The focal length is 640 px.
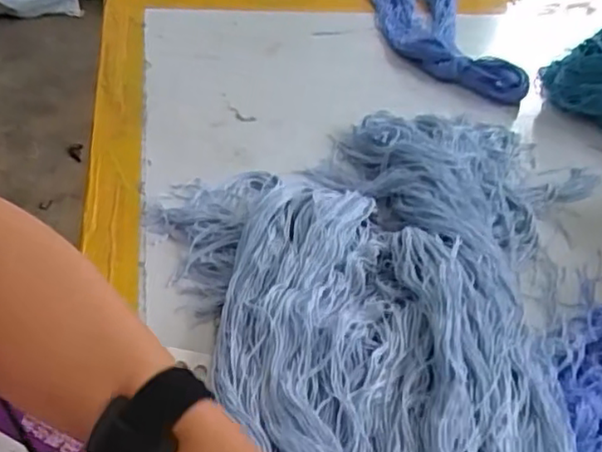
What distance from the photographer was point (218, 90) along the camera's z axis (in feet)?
2.14

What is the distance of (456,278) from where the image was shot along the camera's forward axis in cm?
43.5

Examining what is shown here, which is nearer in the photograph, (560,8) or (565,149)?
(565,149)

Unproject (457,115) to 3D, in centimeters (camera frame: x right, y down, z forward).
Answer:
(15.3, -11.1, 68.0)

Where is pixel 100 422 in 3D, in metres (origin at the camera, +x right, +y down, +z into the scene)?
(-0.088, 0.087, 0.270)

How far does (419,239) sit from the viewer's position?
0.48m

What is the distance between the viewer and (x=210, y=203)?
52.9 centimetres

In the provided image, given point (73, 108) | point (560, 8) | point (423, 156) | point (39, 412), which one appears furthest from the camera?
point (73, 108)

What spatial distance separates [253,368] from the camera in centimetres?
39.5

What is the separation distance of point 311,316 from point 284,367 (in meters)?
0.04

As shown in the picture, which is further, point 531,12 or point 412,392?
point 531,12

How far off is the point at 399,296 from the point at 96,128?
329 millimetres

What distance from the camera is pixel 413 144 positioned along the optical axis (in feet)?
1.89

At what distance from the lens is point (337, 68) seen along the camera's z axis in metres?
0.72

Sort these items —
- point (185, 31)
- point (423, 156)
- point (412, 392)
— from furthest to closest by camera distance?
point (185, 31)
point (423, 156)
point (412, 392)

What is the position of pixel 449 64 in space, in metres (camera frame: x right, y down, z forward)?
(0.155, -0.173, 0.724)

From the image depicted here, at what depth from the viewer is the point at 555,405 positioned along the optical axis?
0.42 meters

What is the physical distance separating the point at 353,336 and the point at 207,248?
13.8cm

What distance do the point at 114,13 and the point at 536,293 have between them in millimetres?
539

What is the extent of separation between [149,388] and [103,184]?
310mm

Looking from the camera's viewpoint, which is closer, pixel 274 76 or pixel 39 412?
pixel 39 412

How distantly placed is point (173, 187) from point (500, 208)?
0.895 feet

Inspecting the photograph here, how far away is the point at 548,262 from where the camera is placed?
1.785 ft
